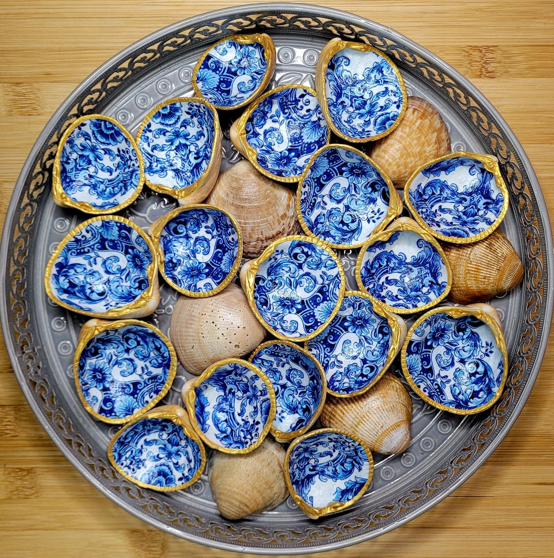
1. Not the pixel distance, the real one: how far is the natural tan seashell located at column 256, row 206 from the decorated seashell located at column 105, row 270? In inches, please.
Approx. 3.6 inches
2. How far off is the natural tan seashell located at column 256, row 206 from whoever took this picture? In inches, please.
Approx. 17.3 inches
3. What distance is the decorated seashell located at column 105, row 270 from the camera at? In inches, please.
Approx. 17.3 inches
4. How far is the white shell with blue print located at column 455, row 360 from me, looking through this camera? In inches, please.
Approx. 17.6 inches
